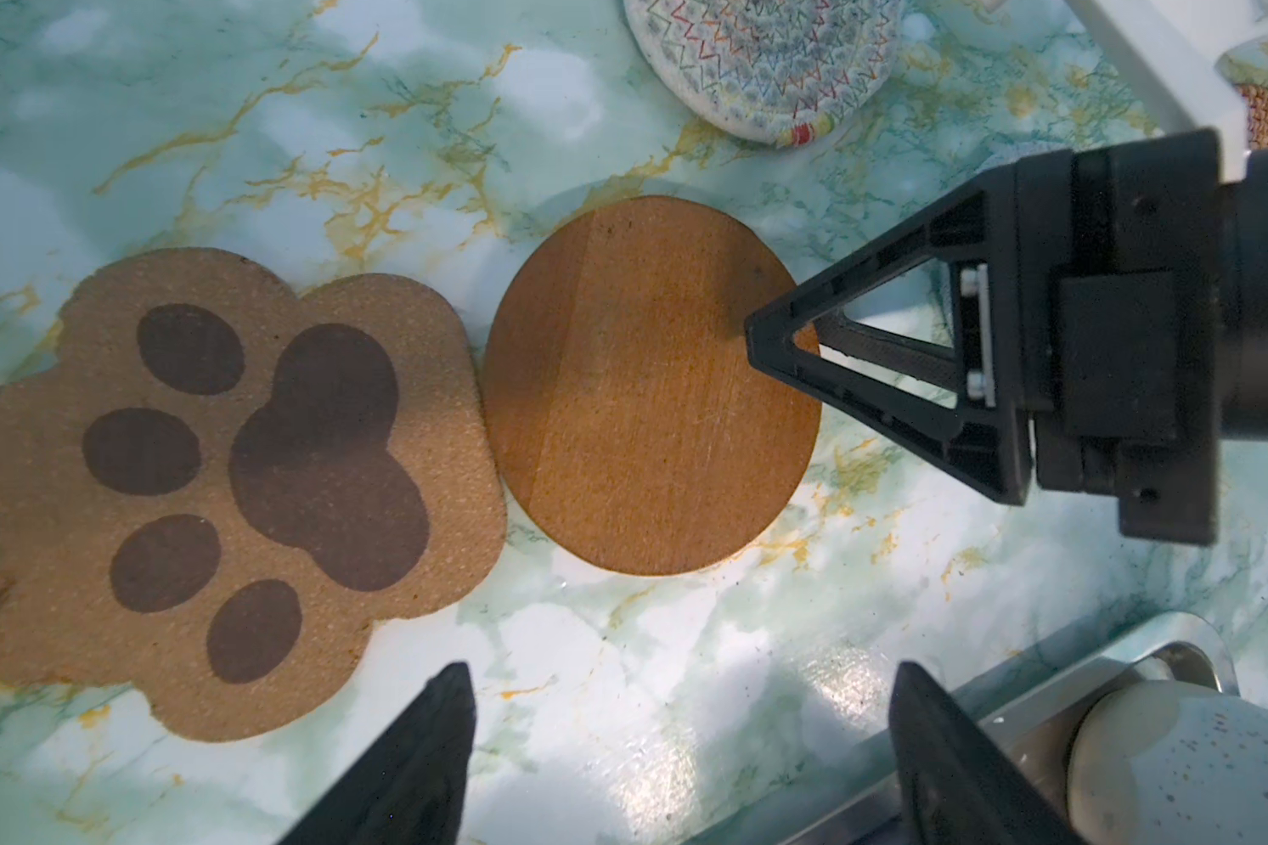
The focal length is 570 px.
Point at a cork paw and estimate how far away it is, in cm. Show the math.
Position in the image: (228, 492)
Edge pixels: (157, 252), (279, 722)
Size in pixels = sqrt((279 - 157)**2 + (722 - 252)**2) = 486 px
Real size ~ 12.1 cm
Depth = focal length * real size / size in pixels = 570 * 12.1 / 486 = 14.2 cm
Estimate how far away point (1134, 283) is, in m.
0.09
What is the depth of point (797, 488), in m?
0.20
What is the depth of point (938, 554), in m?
0.22
